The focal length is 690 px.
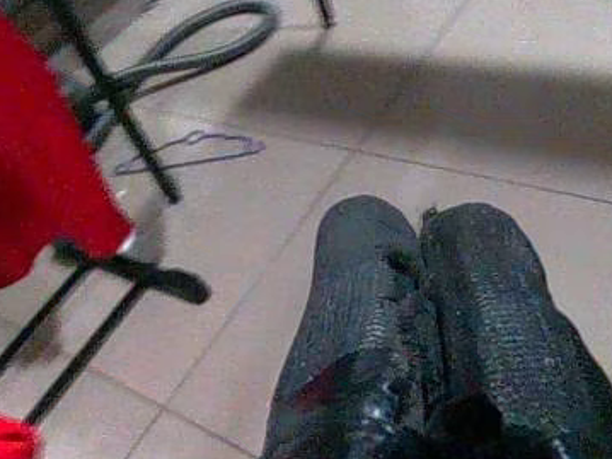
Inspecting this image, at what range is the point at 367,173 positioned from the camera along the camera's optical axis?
45.58 inches

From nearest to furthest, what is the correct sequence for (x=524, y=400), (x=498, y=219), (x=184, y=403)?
(x=524, y=400) → (x=498, y=219) → (x=184, y=403)

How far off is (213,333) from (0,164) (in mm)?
380

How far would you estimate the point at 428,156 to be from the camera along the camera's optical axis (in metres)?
1.132

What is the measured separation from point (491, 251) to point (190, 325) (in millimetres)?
1044

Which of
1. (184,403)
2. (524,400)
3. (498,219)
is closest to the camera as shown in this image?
(524,400)

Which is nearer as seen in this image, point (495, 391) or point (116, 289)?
point (495, 391)

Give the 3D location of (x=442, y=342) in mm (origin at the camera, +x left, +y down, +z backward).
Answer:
(-14, 11, -68)

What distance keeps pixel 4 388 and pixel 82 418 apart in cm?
16.8

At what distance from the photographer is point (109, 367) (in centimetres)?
110.1

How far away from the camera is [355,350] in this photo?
0.063 meters

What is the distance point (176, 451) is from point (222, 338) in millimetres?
169

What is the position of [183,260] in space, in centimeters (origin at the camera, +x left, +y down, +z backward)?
(20.6, 5.0, -119.0)

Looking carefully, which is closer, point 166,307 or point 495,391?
point 495,391

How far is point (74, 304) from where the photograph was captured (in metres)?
1.208

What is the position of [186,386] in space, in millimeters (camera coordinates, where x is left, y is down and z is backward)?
(170, 225, -1022)

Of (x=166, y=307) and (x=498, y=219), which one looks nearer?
(x=498, y=219)

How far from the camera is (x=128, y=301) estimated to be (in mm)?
1162

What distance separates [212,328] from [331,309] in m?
1.020

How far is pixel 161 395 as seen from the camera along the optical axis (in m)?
1.029

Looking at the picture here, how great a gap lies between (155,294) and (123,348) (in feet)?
0.334

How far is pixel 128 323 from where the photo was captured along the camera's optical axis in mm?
1141

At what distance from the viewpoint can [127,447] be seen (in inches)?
39.29
